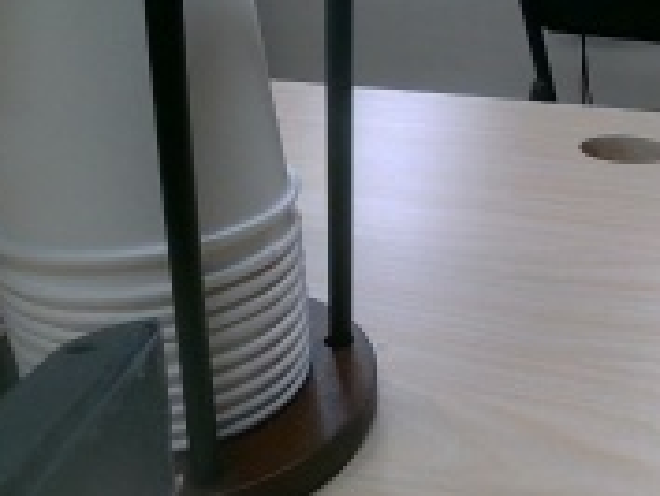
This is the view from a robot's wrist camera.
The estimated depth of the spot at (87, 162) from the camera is 7 inches.
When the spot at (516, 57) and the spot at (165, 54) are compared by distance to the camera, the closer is the spot at (165, 54).
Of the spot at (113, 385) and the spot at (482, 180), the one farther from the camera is the spot at (482, 180).
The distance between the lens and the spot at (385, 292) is 11 inches.
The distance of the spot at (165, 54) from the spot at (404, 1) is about 62 inches.
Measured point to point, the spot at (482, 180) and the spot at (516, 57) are 50 inches apart.
